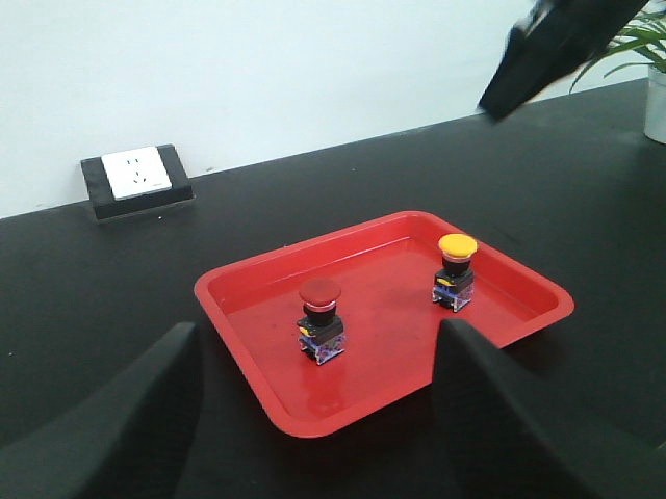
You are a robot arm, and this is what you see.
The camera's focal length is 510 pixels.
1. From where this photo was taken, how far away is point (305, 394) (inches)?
approximately 17.7 in
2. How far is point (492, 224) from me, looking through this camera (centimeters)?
approximately 72.5 cm
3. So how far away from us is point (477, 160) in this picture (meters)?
approximately 0.940 m
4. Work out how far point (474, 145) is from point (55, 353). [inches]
approximately 31.6 in
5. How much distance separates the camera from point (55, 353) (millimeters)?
approximately 515 mm
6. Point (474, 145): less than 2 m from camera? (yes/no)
yes
